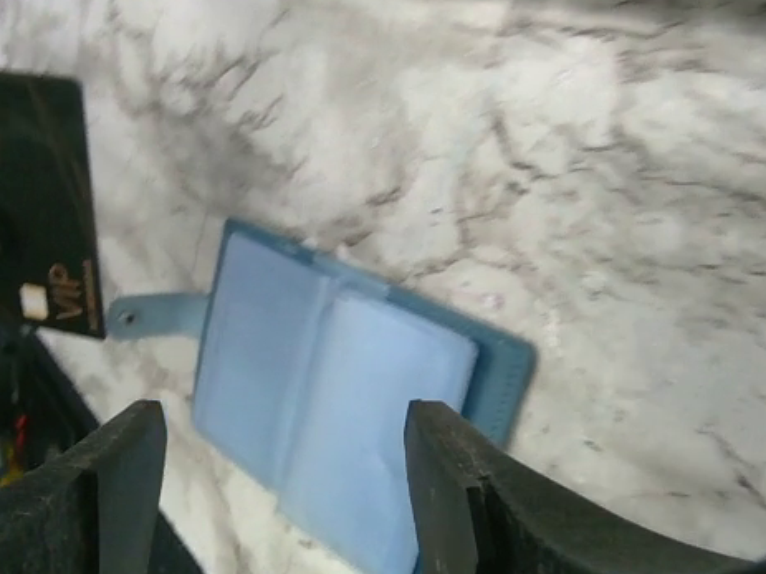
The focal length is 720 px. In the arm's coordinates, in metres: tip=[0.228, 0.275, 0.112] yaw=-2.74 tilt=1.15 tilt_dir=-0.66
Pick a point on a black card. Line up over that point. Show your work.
Black card: at (9, 116)
Spot straight below the gripper: (536, 393)
Offset right in the picture ≈ -0.094 m
Offset up in the picture ≈ 0.081 m
Picture right, in the arm's axes = (cos(yaw), sin(yaw)) = (cos(-2.74), sin(-2.74)) = (-0.920, -0.391)
Picture up, in the arm's axes = (-sin(yaw), cos(yaw)) = (0.391, -0.920)
Move = offset right × picture right + offset up × picture up = -0.094 × (-0.920, -0.391) + 0.081 × (0.391, -0.920) = (0.118, -0.038) m
New position = tip + move = (0.228, 0.275) + (0.118, -0.038) = (0.346, 0.237) m
Distance to move = √(0.118² + (-0.038)²) = 0.124 m
Lined up to begin with (within 0.02 m)? 0.124 ≥ 0.02, so no
